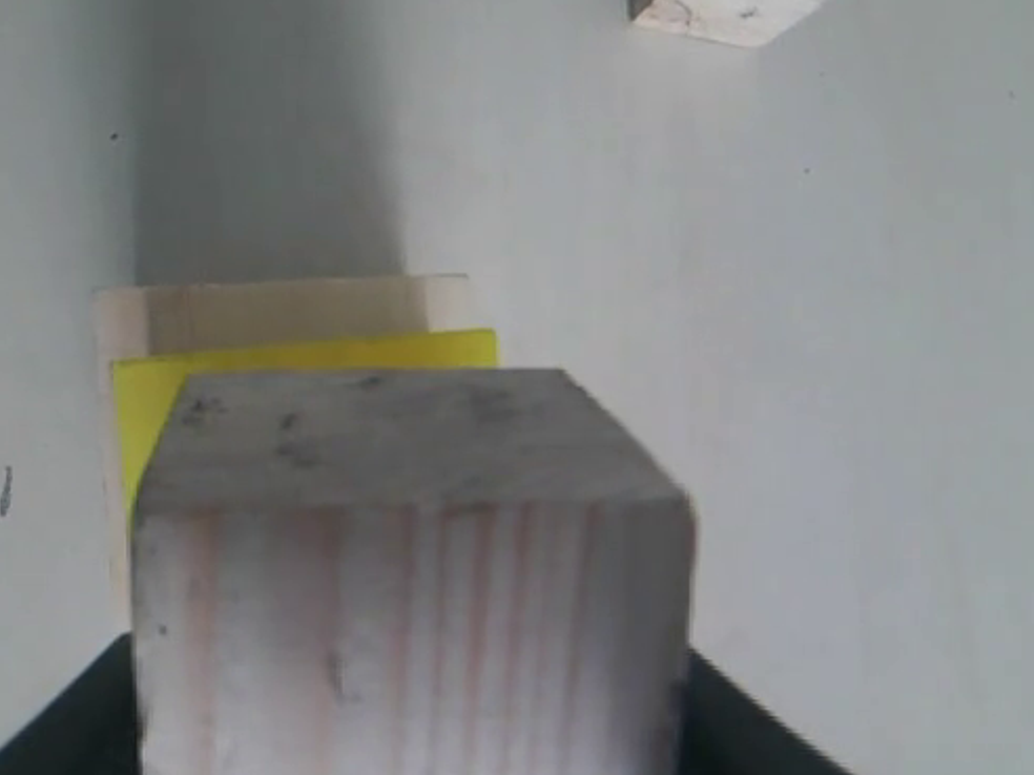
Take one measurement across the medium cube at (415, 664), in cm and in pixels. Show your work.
Actual size ≈ 4.6 cm
Endpoints: (133, 664), (688, 664)
Apparent size = 688 − 133 = 555 px
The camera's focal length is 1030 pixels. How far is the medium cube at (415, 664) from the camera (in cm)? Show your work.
Distance from the camera = focal length × actual size ÷ apparent size = 1030 × 4.6 ÷ 555 = 8.5 cm
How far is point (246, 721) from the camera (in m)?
0.084
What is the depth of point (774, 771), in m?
0.083
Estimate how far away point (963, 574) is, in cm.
32.5
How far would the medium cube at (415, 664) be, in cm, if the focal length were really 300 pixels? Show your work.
Distance from the camera = focal length × actual size ÷ apparent size = 300 × 4.6 ÷ 555 = 2.5 cm
